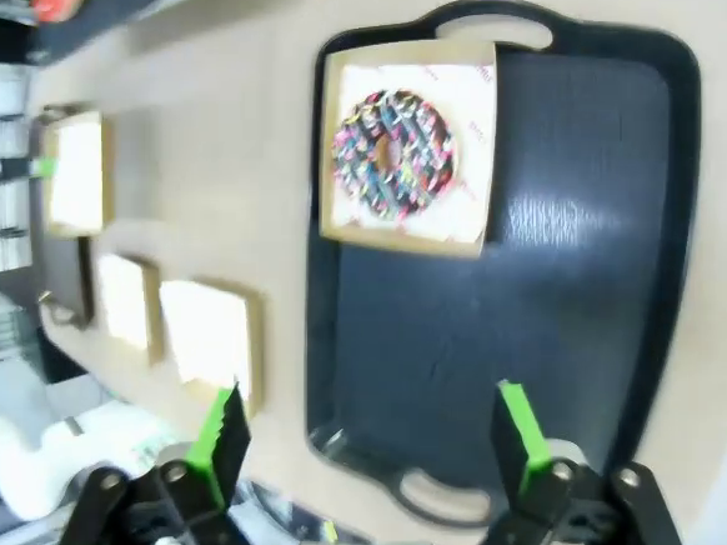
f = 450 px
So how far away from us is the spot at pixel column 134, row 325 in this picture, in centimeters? ~58.4 cm
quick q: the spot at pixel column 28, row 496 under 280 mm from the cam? no
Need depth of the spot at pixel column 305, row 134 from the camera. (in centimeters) ~38.9 cm
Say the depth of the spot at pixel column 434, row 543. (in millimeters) ~394 mm
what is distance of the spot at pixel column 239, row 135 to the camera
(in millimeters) ~431 mm
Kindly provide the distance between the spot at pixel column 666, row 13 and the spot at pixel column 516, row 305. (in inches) ~9.5 in
